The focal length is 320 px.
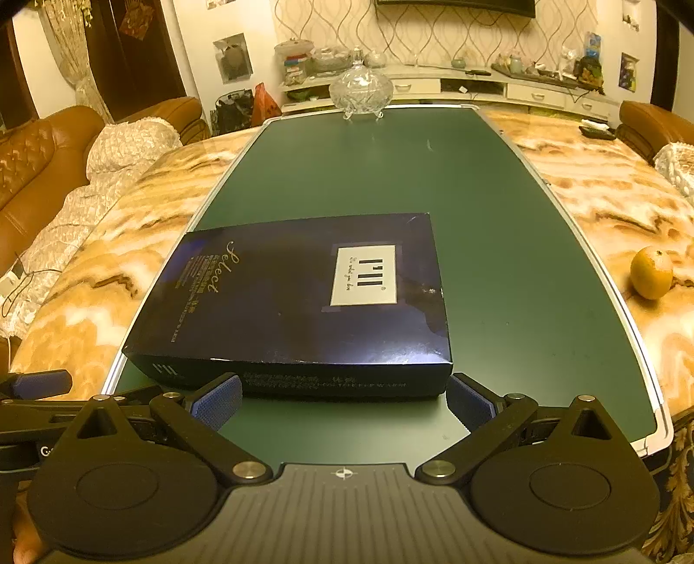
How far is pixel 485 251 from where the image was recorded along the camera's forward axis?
33.6cm

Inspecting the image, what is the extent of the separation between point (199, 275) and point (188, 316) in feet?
0.159

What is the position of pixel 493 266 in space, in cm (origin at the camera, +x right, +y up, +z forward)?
(16.0, 3.5, 32.1)

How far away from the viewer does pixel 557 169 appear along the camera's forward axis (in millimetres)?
478

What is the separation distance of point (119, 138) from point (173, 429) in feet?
5.355

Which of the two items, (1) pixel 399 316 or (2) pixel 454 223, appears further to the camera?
(2) pixel 454 223

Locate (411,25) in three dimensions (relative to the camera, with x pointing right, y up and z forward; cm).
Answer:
(43.9, 178.9, 152.6)

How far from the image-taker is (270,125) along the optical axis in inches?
29.12

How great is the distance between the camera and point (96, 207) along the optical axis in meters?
0.880

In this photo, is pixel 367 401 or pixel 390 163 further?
pixel 390 163

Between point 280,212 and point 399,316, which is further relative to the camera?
point 280,212

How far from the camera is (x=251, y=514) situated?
43mm

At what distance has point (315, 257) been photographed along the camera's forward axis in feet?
0.895

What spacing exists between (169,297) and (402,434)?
9.01 inches

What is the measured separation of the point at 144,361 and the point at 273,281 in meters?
0.135

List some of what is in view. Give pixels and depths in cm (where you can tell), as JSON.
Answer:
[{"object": "lidded crystal bowl", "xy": [361, 89], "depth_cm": 60.3}, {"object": "orange", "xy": [651, 272]}, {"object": "flat dark blue box", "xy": [299, 304], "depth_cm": 24.0}, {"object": "low cabinet", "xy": [499, 87], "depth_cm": 155.7}, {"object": "green table panel", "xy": [391, 174], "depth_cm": 47.3}]

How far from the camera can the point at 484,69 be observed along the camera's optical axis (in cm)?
161.1

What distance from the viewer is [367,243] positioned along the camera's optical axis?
0.905 ft
